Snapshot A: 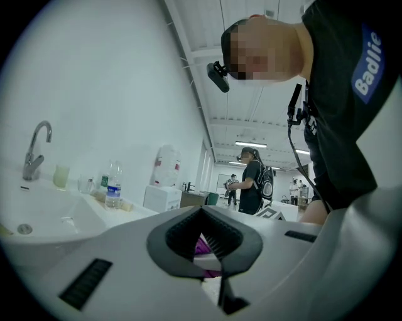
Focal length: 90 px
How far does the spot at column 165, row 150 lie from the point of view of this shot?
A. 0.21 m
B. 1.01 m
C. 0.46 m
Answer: B
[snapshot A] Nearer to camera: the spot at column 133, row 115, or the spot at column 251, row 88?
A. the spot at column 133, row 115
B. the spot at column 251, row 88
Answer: A
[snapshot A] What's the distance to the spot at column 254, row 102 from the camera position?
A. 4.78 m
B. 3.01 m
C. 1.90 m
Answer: C
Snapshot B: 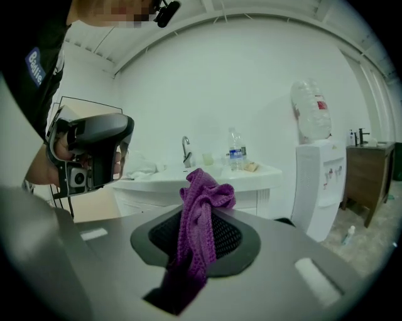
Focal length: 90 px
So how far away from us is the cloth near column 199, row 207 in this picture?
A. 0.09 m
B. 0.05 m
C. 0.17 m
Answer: A
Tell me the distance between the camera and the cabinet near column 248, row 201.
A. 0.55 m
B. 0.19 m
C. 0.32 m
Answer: C
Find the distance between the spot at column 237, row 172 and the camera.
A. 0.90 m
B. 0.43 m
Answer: B
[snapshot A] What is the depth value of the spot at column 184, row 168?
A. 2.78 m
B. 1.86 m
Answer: B
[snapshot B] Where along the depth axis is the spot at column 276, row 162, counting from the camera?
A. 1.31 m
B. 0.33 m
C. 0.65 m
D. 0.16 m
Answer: C
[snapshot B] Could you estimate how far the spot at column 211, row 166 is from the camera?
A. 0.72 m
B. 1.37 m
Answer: A
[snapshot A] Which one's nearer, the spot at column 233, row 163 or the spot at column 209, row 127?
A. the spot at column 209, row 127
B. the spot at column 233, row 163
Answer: A
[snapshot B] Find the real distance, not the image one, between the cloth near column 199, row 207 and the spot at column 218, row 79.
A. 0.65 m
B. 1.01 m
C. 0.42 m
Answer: B
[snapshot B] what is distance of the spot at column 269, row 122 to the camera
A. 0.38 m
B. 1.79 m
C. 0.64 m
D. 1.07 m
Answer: C
